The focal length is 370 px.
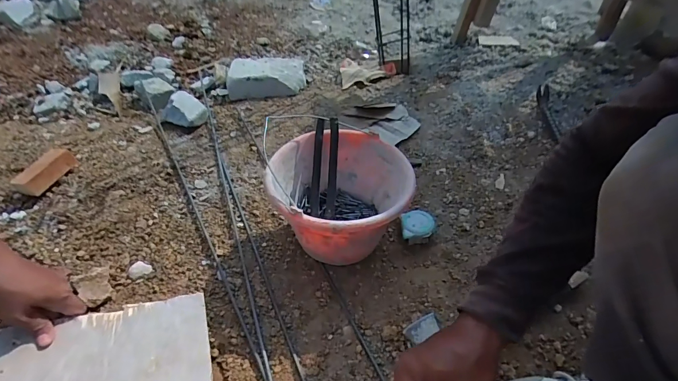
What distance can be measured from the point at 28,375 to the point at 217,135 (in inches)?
25.32

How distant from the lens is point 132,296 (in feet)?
2.018

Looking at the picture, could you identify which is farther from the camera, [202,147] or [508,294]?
[202,147]

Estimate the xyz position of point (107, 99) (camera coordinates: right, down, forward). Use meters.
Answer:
(-0.719, -0.282, 1.137)

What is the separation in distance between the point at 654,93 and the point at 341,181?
517mm

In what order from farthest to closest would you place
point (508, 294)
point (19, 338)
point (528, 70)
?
point (528, 70) > point (19, 338) > point (508, 294)

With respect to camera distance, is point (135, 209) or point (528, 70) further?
point (528, 70)

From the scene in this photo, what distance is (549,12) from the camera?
165.7cm

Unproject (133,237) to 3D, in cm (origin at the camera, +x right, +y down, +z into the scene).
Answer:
(-39.5, 9.1, 70.4)

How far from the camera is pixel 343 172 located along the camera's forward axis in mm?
727

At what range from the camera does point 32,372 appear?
0.422 m

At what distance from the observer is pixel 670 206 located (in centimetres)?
21.9

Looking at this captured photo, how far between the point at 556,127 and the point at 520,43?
1.979ft

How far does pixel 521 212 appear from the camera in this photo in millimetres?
380

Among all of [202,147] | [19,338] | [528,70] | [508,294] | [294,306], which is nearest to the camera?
[508,294]

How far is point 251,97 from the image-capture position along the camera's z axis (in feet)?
3.801

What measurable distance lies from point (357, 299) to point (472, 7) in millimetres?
1183

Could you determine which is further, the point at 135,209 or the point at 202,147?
the point at 202,147

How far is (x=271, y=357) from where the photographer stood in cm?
54.7

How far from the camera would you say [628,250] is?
253 millimetres

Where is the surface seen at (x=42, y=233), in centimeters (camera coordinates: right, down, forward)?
(-56.9, 8.3, 70.2)

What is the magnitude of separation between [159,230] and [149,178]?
16.3cm

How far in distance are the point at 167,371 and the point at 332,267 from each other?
29.6 cm
